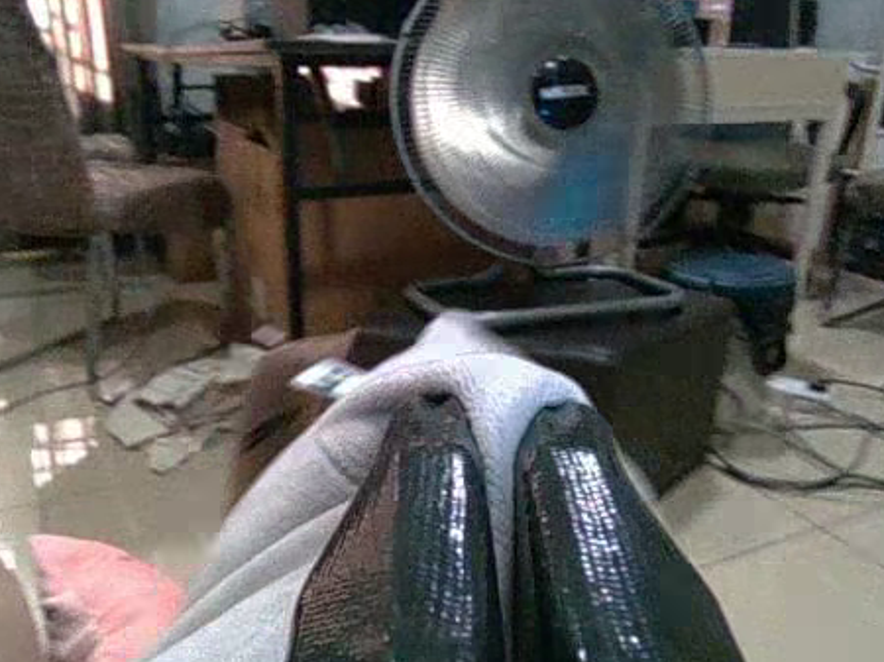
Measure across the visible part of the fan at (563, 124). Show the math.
Actual span ~ 43.3 cm
Edge pixels: (398, 138), (705, 113)
Span in the image = sqrt((705 - 398)**2 + (138 - 113)**2) = 308 px
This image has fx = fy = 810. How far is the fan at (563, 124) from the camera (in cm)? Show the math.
Depth = focal length * actual span / span in the image = 810 * 43.3 / 308 = 113.9 cm
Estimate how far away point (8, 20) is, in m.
1.274
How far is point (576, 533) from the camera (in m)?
0.066
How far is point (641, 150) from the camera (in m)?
1.132
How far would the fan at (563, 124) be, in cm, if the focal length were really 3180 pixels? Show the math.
Depth = focal length * actual span / span in the image = 3180 * 43.3 / 308 = 447.1 cm
